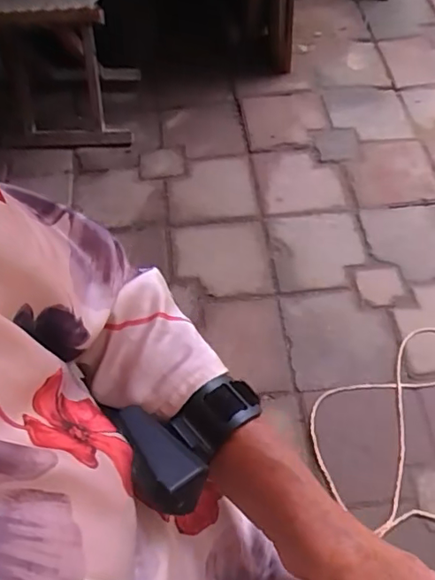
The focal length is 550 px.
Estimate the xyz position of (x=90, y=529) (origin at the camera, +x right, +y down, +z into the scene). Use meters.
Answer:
(-0.055, 0.105, 0.236)

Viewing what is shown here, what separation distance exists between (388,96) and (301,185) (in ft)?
1.315

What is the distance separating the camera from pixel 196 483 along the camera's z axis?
30.5cm

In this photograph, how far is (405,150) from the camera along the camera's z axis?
51.33 inches

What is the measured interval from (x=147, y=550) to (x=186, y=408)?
0.085m

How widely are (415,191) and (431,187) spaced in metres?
0.043

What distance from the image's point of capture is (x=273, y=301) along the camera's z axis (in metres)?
1.064

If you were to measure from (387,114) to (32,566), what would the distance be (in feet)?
4.495

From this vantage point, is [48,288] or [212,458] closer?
[48,288]

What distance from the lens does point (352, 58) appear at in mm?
1549

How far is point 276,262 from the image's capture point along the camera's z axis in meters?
1.118

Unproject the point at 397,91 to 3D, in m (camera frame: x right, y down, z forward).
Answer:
(0.461, -0.505, 1.439)

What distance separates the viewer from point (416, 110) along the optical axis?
1.404 m

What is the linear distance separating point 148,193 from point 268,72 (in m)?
0.560

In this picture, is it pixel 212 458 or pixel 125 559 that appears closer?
pixel 125 559

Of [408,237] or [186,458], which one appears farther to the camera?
[408,237]

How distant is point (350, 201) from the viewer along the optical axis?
121.5cm

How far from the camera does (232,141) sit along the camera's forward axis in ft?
4.370

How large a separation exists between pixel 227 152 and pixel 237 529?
1063 mm

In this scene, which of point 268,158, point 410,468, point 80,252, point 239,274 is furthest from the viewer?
point 268,158

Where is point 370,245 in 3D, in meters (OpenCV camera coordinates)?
(0.315, -0.090, 1.140)

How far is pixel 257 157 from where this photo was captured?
4.327ft

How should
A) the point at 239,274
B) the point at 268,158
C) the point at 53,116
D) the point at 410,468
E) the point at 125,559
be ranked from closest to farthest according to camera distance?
the point at 125,559, the point at 410,468, the point at 239,274, the point at 268,158, the point at 53,116
